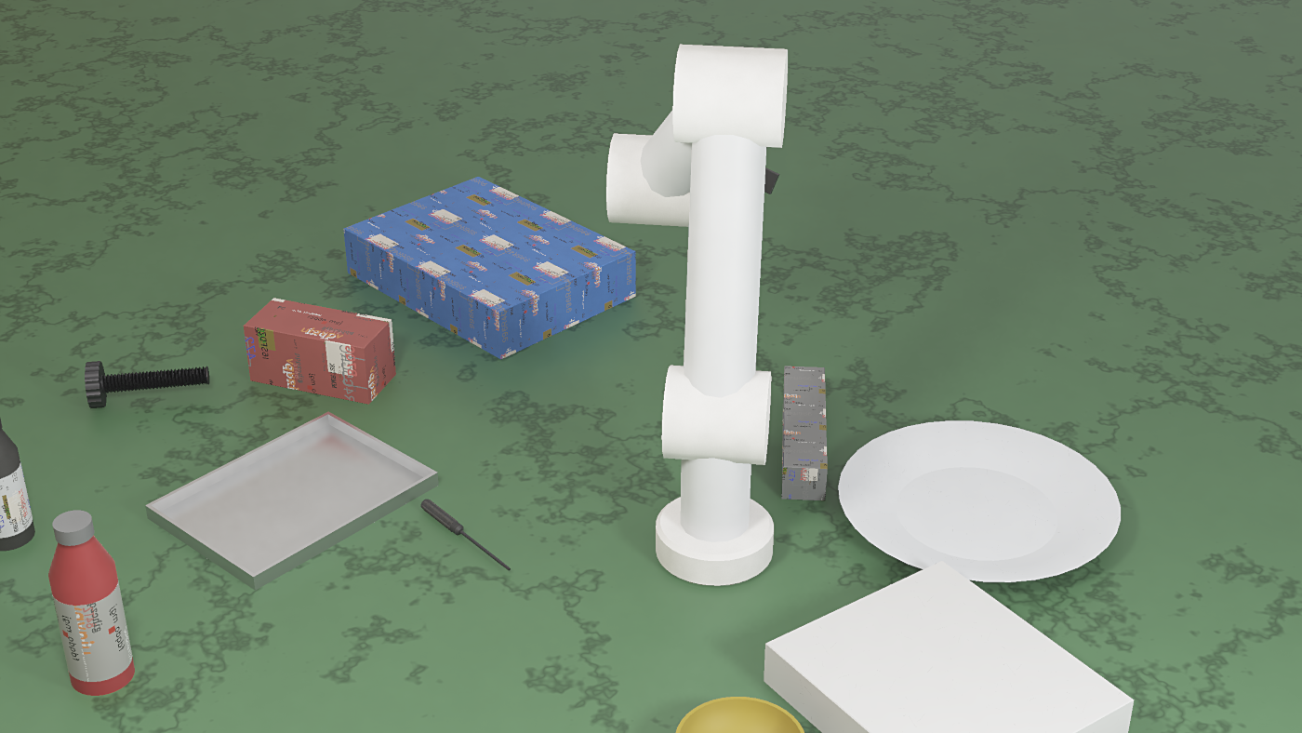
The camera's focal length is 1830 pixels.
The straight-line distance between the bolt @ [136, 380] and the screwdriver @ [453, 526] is 41 cm.
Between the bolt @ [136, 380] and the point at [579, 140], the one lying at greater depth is the point at [579, 140].
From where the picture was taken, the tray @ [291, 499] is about 174 cm away.
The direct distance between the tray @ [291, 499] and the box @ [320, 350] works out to 20 cm.
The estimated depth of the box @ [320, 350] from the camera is 187 cm.
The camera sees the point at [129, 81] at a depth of 263 cm.
